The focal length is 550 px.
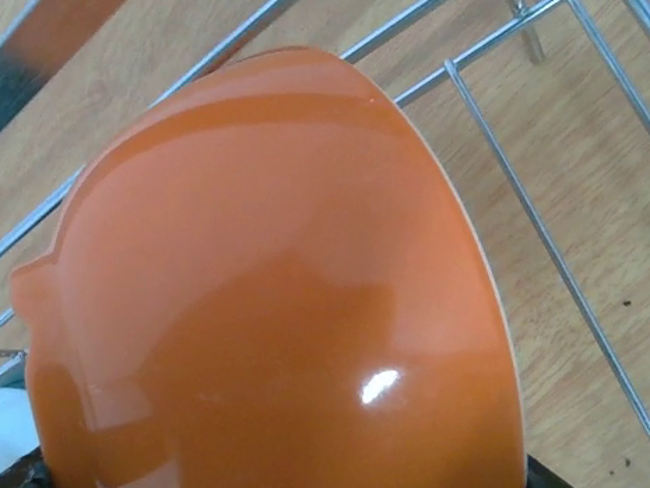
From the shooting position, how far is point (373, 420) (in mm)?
68

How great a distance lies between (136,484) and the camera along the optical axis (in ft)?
0.232

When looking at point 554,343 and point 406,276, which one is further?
point 554,343

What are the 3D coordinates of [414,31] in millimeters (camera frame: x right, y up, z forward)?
(28, 68, 181)

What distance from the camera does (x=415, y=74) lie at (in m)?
0.181

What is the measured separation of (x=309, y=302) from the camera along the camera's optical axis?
69 millimetres

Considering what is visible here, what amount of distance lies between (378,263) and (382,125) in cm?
1.9

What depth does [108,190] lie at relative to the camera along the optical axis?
8.2cm

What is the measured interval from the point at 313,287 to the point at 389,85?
13.0 centimetres

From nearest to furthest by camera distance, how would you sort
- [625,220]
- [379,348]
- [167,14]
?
1. [379,348]
2. [625,220]
3. [167,14]

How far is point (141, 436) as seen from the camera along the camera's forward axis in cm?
7.0

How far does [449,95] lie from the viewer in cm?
17.6

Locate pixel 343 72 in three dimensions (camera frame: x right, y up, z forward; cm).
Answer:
(0.2, 2.5, 8.2)

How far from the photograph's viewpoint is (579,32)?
0.160 metres

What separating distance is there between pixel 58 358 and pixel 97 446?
0.014 meters

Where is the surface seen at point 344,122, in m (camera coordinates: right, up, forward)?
(0.003, 0.016, 0.075)

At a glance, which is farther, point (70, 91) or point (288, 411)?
point (70, 91)

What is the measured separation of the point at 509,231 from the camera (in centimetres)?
16.7

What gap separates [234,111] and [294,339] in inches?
1.39

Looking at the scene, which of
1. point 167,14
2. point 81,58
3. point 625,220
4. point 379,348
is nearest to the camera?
point 379,348

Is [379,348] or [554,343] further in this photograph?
[554,343]

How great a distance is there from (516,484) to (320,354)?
3.2 cm

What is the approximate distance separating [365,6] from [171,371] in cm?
15.6
